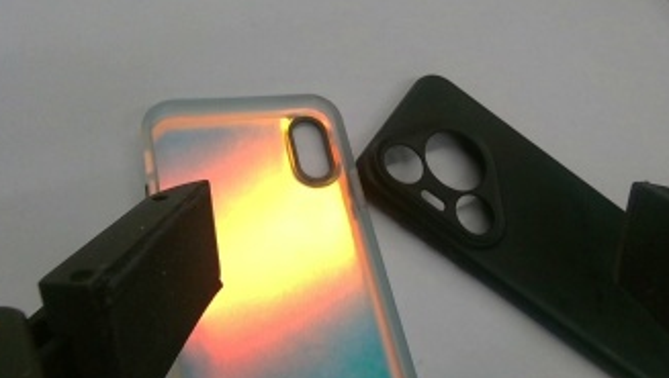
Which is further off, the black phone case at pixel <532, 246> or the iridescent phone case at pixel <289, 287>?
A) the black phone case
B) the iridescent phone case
A
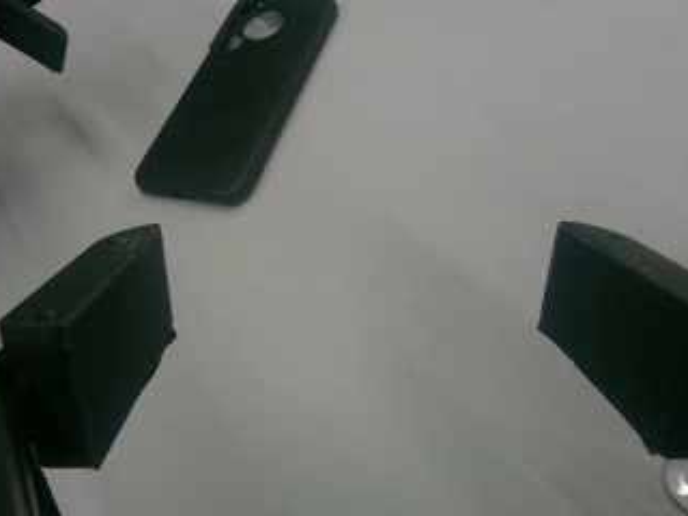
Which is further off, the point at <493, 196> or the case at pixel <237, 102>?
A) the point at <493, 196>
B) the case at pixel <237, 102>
B
